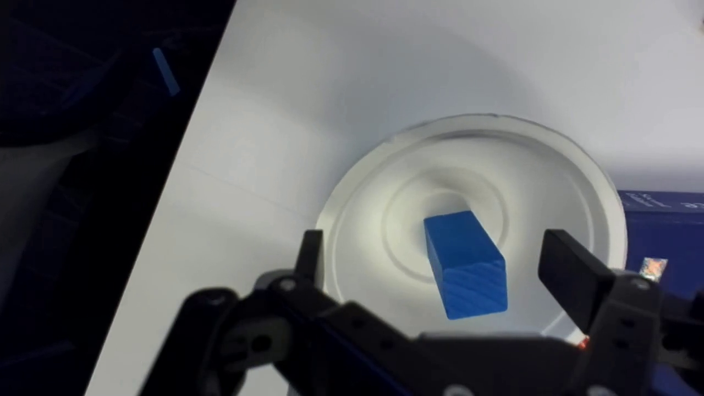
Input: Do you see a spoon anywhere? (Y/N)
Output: N.
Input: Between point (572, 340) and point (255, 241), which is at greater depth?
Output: Point (255, 241).
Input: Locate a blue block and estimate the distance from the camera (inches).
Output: (467, 264), 8 inches
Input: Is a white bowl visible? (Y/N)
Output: Y.
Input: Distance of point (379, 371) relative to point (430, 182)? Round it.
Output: About 7 inches.
